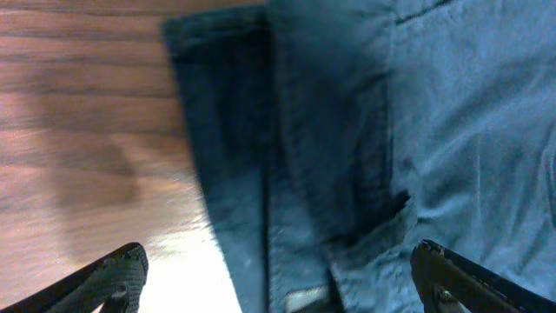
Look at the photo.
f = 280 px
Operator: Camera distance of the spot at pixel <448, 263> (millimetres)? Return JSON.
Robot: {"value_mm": 78}
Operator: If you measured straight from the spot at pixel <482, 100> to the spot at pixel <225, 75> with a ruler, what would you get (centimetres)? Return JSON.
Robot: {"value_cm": 14}
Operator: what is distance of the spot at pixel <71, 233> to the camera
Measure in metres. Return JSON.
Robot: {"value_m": 0.11}
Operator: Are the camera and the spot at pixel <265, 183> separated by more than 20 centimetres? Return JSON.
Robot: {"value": false}
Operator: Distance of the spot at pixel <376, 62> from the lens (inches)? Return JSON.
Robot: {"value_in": 5}
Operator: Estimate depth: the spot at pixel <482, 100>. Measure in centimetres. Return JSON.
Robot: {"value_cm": 16}
